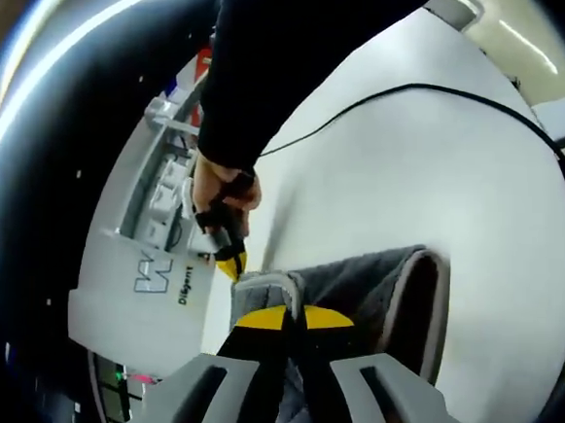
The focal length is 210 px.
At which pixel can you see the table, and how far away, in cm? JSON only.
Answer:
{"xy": [443, 167], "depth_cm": 10.4}

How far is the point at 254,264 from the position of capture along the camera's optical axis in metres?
0.420

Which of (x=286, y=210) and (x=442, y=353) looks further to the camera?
(x=286, y=210)

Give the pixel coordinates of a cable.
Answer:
(410,87)

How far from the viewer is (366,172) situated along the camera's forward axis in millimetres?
183

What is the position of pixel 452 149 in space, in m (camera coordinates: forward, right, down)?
(0.098, 0.113, -0.043)

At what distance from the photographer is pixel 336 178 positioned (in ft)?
0.751

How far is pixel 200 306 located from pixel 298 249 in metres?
2.672

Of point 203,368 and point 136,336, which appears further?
point 136,336

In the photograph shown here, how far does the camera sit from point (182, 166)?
7.097 ft

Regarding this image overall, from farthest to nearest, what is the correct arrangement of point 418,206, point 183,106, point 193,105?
point 193,105, point 183,106, point 418,206

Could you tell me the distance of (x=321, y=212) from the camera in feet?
0.780

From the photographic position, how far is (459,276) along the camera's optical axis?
76 millimetres

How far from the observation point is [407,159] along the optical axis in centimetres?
13.7

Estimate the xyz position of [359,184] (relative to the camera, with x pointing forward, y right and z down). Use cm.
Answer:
(18.7, 7.3, -2.6)

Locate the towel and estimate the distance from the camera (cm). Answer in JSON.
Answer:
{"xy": [385, 284], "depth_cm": 11.2}

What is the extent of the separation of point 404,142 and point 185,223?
112.88 inches

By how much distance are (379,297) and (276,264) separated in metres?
0.211

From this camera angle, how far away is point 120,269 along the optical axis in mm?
2030

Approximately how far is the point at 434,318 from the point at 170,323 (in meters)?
2.916
